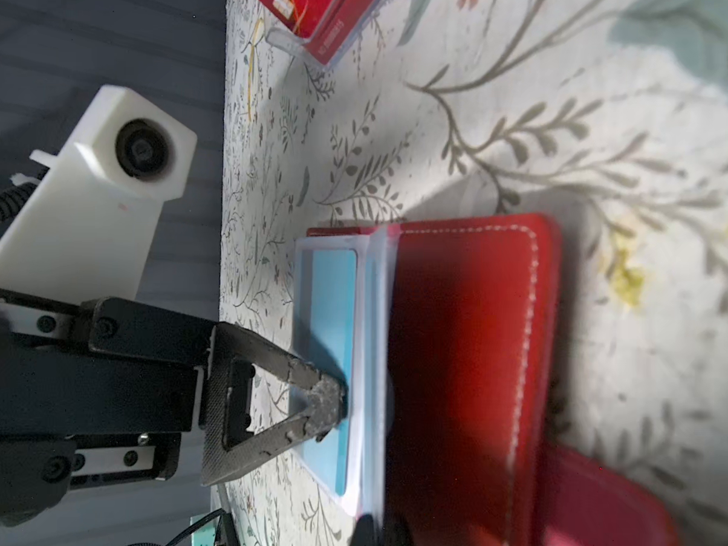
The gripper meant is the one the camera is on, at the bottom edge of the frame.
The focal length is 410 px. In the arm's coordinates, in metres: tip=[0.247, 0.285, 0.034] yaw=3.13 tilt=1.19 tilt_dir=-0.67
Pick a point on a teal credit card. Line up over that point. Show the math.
Teal credit card: pixel (326, 288)
Going straight down, the gripper lands at: (437, 525)
Error right in the image ≈ -0.063 m
Error up in the image ≈ 0.065 m
Image right, in the arm's axes = (cos(yaw), sin(yaw)) = (cos(3.13), sin(3.13)) = (-1.000, 0.012)
Image up, in the arm's axes = (-sin(yaw), cos(yaw)) = (-0.012, -1.000)
Move = error right × image right + error up × image up = -0.063 × (-1.000, 0.012) + 0.065 × (-0.012, -1.000) = (0.062, -0.066) m
New position = tip + move = (0.247, 0.285) + (0.062, -0.066) = (0.309, 0.219) m
Distance to move = √(0.062² + (-0.066)²) = 0.091 m
Lined up already (within 0.02 m)? 0.091 ≥ 0.02, so no
